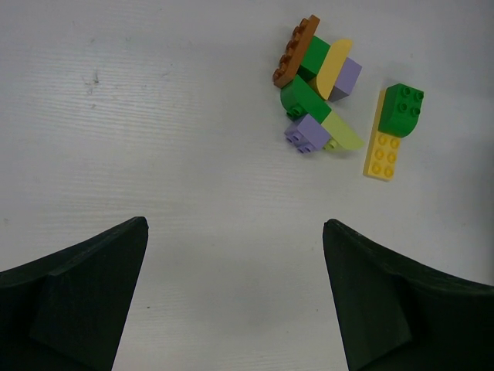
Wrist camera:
> From the camera's perspective, should a hand pushing the green brick near <318, 49> sideways away from the gripper start on its left or right side?
A. right
B. left
B. left
> Interpolating halfway from the green block near <400, 114> toward the green brick near <318, 49>, is the new point to the right or left of where you started?
A. left
B. right
A. left
> Suppose the picture is rotated 180 degrees. Which side of the gripper would the green block near <400, 114> then be on, right or left?
A. left
B. right
A. left
> Reading the picture as a north-up map, is the green block near <400, 114> further north than the green brick near <318, 49>?
A. no
B. yes
A. no
